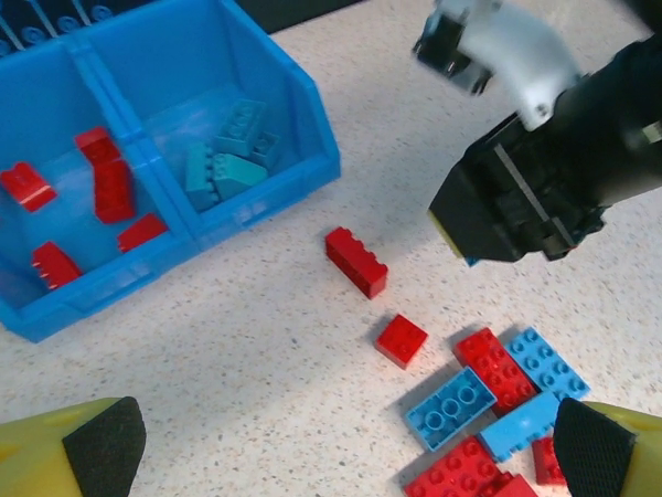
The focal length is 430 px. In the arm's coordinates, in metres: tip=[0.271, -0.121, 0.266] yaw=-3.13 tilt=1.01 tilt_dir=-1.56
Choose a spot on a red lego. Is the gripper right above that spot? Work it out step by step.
Red lego: at (345, 251)
Spot straight below the gripper: (350, 488)
Error right in the image: about -0.004 m
Error up in the image: about 0.184 m
Image right, in the arm's axes = (cos(yaw), sin(yaw)) = (cos(-3.13), sin(-3.13)) = (-1.000, -0.012)
Image up, in the arm's axes = (-sin(yaw), cos(yaw)) = (0.012, -1.000)
Move = error right * image right + error up * image up = -0.004 * (-1.000, -0.012) + 0.184 * (0.012, -1.000) = (0.006, -0.184) m
Goal = tip + move = (0.271, -0.121) + (0.006, -0.184) = (0.277, -0.305) m
Length of the move = sqrt(0.006^2 + (-0.184)^2) = 0.184 m
Lined up (within 0.02 m)? 0.184 >= 0.02, so no
